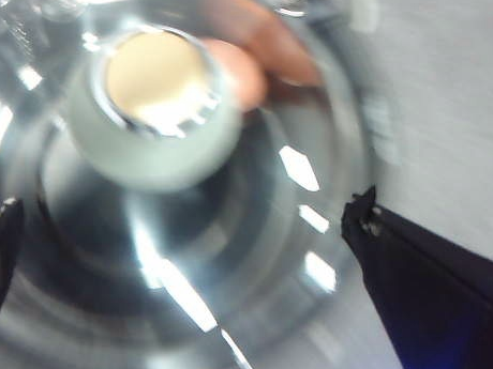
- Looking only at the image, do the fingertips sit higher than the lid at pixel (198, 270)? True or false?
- true
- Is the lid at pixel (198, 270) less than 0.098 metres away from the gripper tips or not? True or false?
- false
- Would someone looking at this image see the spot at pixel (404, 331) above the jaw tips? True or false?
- false
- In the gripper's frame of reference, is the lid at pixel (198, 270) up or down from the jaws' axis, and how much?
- down 0.131 metres
